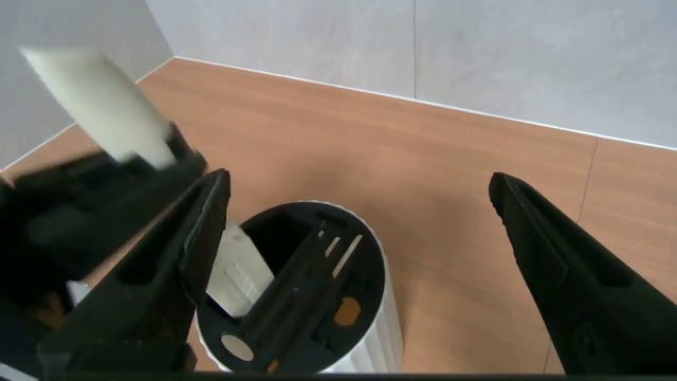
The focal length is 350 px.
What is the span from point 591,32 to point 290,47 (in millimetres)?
552

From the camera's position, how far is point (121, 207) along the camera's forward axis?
0.563ft

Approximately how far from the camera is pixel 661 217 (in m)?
0.43

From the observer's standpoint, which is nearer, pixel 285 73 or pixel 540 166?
pixel 540 166

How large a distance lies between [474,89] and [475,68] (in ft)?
0.13

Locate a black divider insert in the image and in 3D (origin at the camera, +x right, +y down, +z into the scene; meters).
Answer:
(302,280), at (-0.026, 0.072, 0.271)

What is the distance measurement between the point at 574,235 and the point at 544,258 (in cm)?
1.0

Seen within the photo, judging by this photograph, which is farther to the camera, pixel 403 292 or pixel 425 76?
pixel 425 76

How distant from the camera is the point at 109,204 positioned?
16.9 centimetres

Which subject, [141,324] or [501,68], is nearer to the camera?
[141,324]

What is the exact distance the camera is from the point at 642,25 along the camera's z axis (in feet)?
1.35

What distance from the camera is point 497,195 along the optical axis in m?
0.13

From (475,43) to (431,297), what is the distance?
0.39m

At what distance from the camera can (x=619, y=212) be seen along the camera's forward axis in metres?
0.45

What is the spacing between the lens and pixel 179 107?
0.90 m

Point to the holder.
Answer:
(386, 318)

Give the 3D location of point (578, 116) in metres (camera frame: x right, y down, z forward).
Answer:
(0.381, -0.115, 0.527)

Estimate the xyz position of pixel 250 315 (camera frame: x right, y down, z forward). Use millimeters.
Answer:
(-63, 93, 252)

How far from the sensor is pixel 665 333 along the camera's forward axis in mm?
66
